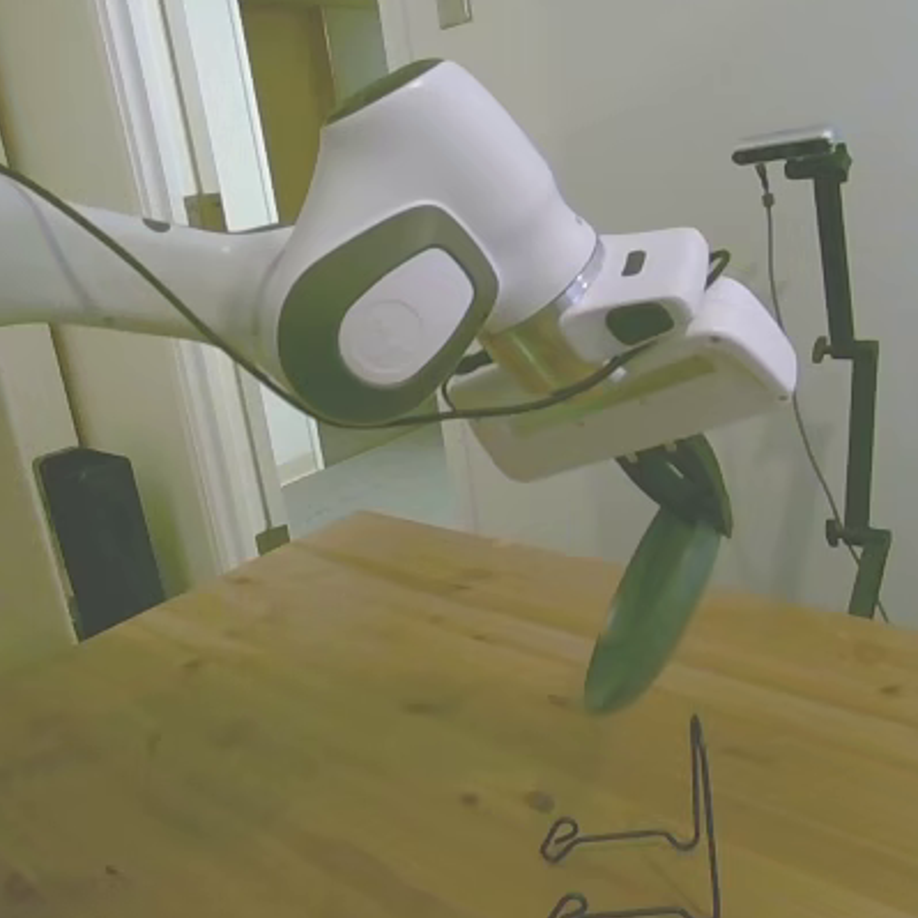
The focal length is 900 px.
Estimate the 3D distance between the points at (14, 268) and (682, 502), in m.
0.393
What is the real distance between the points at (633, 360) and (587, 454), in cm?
9.4
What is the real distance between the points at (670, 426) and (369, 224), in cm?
21.1
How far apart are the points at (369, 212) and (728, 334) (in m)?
0.187
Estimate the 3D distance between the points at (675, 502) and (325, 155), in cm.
30.1
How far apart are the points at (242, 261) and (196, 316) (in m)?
0.039
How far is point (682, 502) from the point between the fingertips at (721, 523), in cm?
3.9
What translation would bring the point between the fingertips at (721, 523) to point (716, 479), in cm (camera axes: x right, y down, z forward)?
-0.9, -3.0, -2.3
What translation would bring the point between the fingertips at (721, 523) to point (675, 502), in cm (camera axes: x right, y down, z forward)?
-3.4, -1.5, -1.8
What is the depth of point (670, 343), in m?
0.465
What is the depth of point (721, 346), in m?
0.463
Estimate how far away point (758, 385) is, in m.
0.478
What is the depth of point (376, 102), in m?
0.411
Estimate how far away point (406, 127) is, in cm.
41.2
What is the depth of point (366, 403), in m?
0.421
